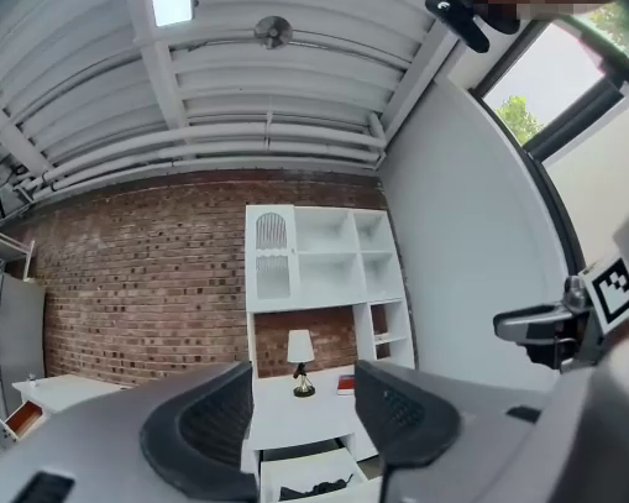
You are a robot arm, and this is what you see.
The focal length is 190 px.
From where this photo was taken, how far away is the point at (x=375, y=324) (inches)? It's 54.5 in away.
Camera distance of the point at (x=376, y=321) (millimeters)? Roughly 1394 mm.
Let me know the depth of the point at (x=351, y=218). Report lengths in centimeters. Maybe 131.3 cm.
